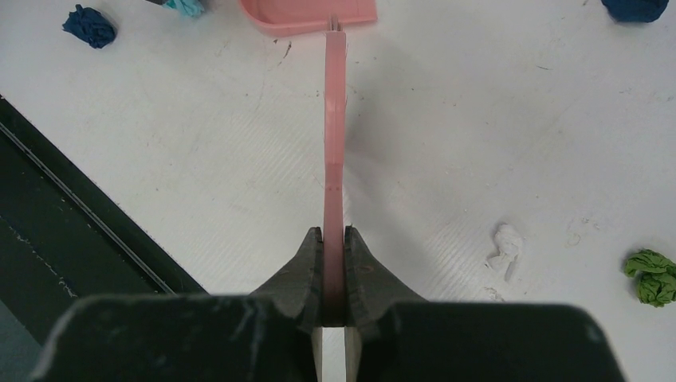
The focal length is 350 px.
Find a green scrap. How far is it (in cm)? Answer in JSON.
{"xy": [646, 262], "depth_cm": 25.3}
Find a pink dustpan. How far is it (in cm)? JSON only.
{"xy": [284, 17], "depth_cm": 33.7}
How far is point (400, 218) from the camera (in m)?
0.302
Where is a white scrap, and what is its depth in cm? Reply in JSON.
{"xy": [508, 239], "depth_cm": 28.4}
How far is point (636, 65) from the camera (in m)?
0.279
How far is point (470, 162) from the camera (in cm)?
29.5
